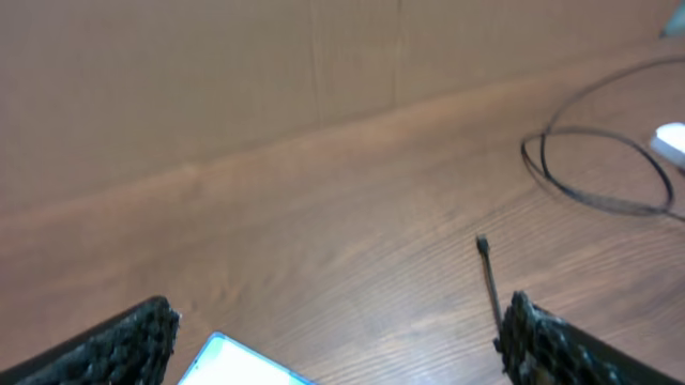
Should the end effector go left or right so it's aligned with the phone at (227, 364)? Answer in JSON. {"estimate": "left"}
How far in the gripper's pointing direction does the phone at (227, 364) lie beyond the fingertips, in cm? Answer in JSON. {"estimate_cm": 17.7}
